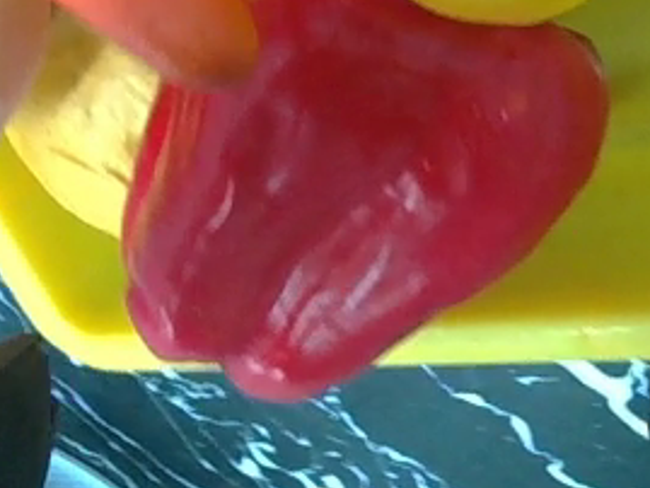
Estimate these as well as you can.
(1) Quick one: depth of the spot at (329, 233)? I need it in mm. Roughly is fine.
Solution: ~159 millimetres
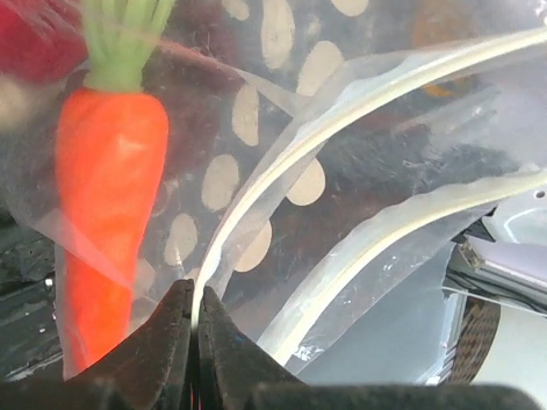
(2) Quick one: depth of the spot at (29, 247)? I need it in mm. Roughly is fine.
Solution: ~319 millimetres
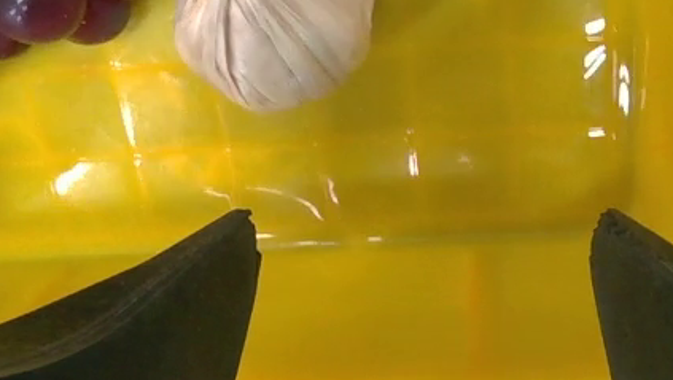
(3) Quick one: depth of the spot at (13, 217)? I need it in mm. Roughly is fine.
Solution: ~226 millimetres
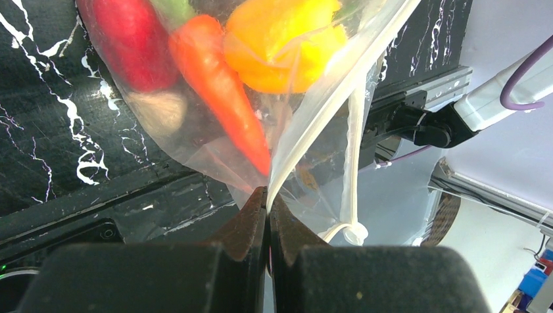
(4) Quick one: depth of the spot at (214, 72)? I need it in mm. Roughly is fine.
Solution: ~202 millimetres
